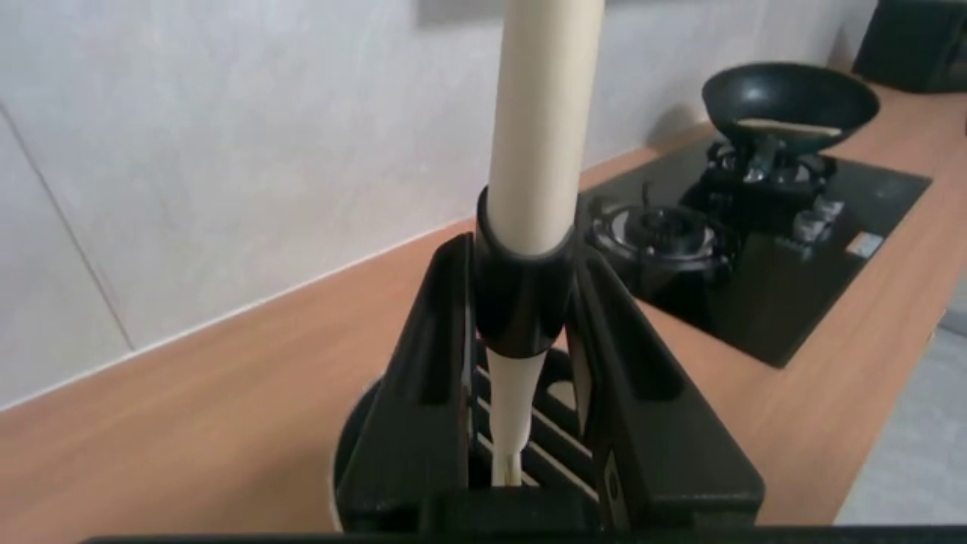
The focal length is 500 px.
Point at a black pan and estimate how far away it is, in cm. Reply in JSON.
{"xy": [780, 91], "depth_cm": 91.3}
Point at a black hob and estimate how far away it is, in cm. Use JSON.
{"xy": [736, 241], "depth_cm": 67.2}
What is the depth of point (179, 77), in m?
0.48
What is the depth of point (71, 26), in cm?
41.5
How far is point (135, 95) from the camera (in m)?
0.47
